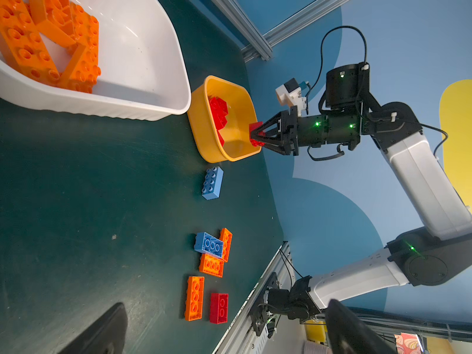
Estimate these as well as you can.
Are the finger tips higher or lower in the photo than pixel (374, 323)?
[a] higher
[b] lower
[a]
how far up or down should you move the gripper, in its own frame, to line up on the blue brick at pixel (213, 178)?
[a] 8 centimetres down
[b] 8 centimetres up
[a]
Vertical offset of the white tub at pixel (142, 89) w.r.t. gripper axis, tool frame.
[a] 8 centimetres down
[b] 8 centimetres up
[b]
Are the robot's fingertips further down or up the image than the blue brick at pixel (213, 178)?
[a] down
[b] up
[a]
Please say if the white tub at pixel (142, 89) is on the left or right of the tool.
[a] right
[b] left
[b]
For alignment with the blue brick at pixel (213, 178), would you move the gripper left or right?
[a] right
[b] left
[b]
